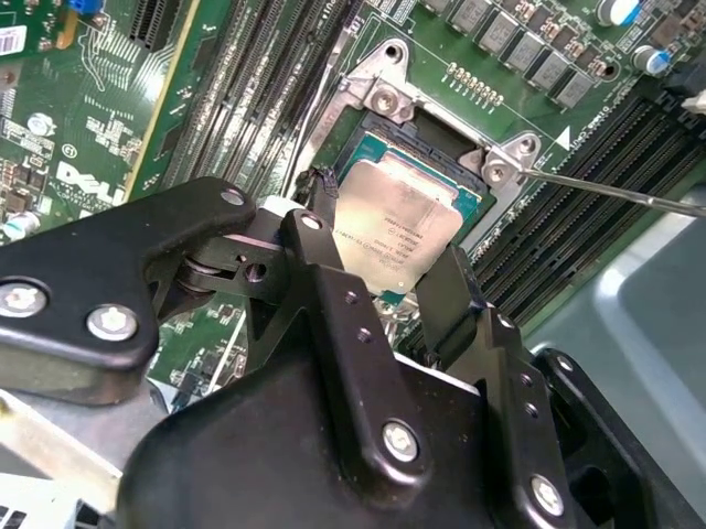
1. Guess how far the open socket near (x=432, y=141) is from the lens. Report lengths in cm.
15.2
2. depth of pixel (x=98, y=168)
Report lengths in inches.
6.4
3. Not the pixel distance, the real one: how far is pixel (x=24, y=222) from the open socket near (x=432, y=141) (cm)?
15.9
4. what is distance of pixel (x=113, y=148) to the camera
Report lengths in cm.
15.8
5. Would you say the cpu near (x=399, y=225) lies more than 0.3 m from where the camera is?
Nope
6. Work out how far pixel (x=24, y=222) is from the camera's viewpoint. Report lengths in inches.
6.6
